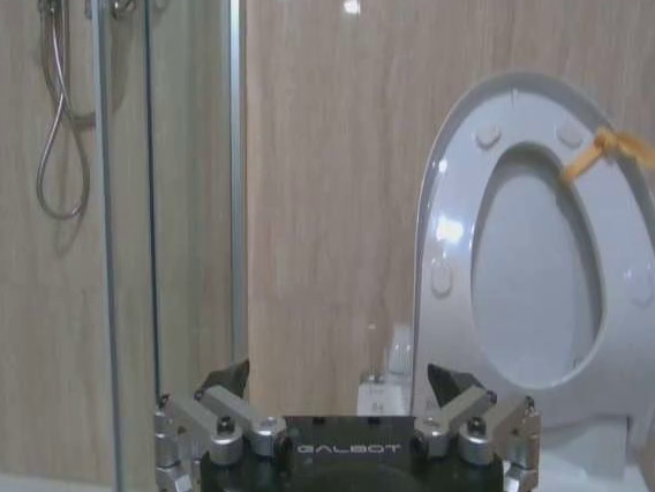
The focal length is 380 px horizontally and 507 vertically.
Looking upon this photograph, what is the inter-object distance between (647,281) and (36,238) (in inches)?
54.77

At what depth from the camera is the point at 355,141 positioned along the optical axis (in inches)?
37.47

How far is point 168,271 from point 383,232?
1.696ft

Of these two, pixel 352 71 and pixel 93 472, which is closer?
pixel 352 71

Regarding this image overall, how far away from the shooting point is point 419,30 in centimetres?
91.5

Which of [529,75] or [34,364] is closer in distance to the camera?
[529,75]

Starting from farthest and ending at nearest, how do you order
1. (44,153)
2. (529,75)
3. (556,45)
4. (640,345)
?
1. (44,153)
2. (556,45)
3. (529,75)
4. (640,345)

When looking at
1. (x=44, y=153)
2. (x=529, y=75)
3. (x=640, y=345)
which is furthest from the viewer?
(x=44, y=153)

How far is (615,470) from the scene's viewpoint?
1.994 ft

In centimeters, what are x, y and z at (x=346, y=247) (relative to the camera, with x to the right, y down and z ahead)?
(4.9, 0.3, 97.9)

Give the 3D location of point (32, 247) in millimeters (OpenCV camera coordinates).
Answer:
(-830, 4, 1047)

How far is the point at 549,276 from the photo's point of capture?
0.65 metres

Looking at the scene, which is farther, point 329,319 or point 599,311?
point 329,319

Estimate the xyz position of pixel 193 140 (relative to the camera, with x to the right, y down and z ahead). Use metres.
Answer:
(-0.311, -0.183, 0.869)

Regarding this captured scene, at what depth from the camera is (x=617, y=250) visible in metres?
0.58

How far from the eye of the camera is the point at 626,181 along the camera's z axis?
0.60 metres

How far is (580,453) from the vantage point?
0.62m

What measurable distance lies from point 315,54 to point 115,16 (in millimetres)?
497

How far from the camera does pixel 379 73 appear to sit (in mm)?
932

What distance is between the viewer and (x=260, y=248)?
100.8 centimetres

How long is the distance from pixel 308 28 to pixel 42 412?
3.669ft

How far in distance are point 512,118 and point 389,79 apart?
14.25 inches

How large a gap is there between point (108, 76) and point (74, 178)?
613 mm
